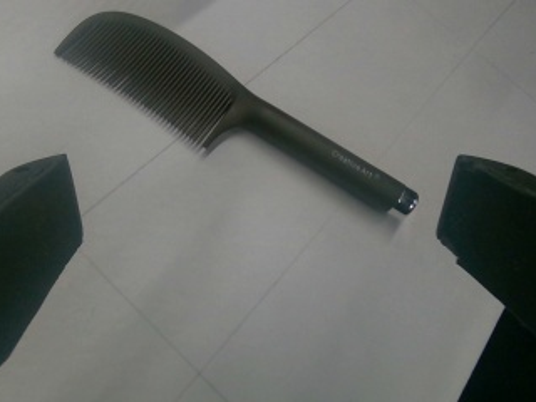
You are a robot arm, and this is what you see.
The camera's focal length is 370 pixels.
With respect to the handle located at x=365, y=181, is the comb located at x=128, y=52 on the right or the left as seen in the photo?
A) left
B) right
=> A)
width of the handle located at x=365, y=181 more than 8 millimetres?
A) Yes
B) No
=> A)
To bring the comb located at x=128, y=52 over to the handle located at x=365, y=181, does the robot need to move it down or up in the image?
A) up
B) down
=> B)
